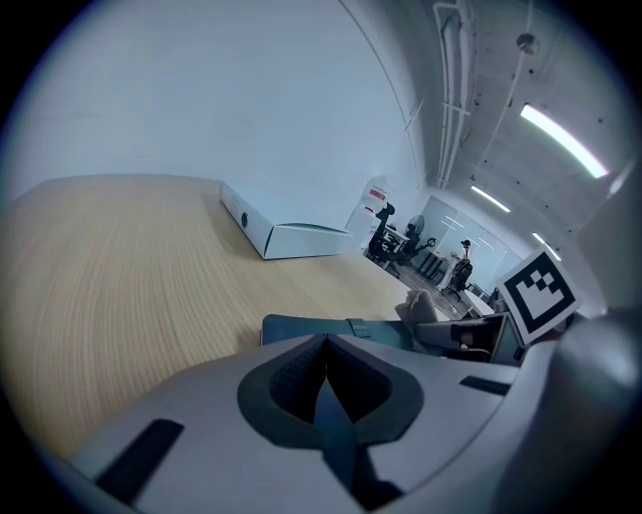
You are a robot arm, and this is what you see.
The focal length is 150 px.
Along the viewing direction, how far away is the point at (418, 261)? Reply in plain English. The depth is 3.950 m.
Distance, the point at (269, 289) to the point at (448, 186)? Reply in plain English. Roughly 5.420 m.
From this vantage point, how far off is the point at (210, 250)? Reply in plain English. Roughly 0.193 m from the viewpoint.
camera to the point at (240, 283) distance pls
Reply in plain English. That's 0.172 m.
Seen from the camera, which is farther off, the point at (441, 214) or the point at (299, 305)? Reply in plain English. the point at (441, 214)
Say the depth of the point at (269, 289). Reply in plain English. The depth is 0.187 m.
